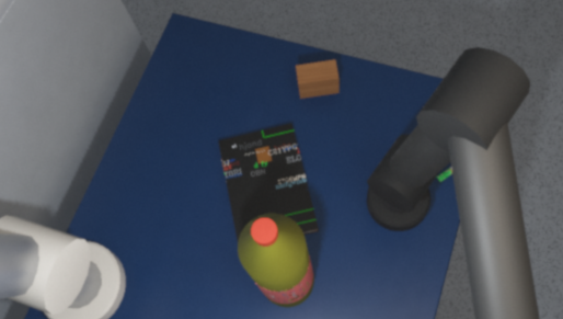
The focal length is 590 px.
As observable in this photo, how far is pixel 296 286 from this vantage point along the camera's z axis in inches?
32.41

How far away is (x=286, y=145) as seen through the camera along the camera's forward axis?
1.04m

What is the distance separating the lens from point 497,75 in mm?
575

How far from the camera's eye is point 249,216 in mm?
1003

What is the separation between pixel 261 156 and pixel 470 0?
131.1 centimetres

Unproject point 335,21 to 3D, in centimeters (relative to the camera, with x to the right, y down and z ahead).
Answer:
(18.7, -47.7, 205.5)

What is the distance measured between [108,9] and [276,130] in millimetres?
461

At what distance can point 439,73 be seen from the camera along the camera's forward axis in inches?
76.48

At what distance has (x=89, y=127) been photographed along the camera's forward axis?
126.8cm

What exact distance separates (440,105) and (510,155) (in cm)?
8.5

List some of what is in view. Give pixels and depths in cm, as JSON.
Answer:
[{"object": "block", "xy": [318, 79], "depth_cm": 104.3}, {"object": "book", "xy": [266, 178], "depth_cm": 102.6}, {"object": "bottle", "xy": [277, 259], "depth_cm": 71.9}]

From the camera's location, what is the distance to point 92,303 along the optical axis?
3.132 ft

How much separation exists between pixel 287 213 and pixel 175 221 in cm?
19.7

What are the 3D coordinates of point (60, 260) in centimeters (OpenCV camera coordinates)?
(-29.5, 13.5, 78.2)

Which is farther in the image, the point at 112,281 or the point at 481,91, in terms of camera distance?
the point at 112,281

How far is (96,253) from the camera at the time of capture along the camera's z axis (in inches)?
38.77

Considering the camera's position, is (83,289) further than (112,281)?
No
